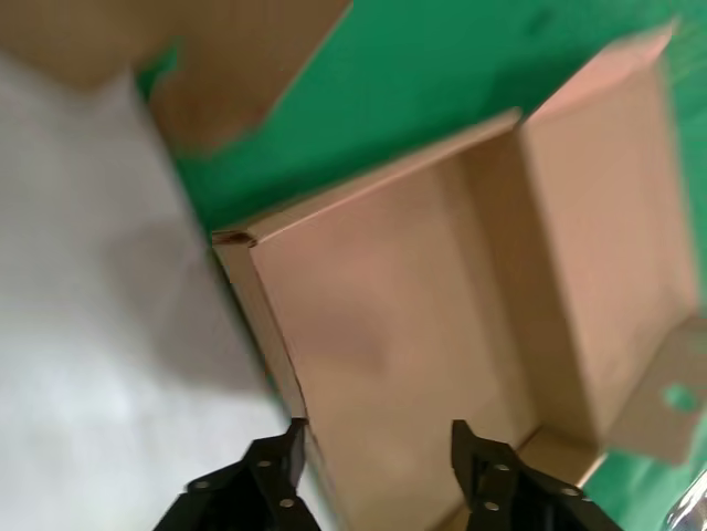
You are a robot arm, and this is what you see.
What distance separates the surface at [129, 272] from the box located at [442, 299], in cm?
18.1 centimetres
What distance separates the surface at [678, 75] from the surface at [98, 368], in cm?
48.6 centimetres
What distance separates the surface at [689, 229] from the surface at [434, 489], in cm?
33.3 centimetres
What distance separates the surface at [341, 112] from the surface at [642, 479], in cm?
41.5 centimetres
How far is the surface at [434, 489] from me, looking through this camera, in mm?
284 millimetres
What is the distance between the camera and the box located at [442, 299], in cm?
28.0 centimetres
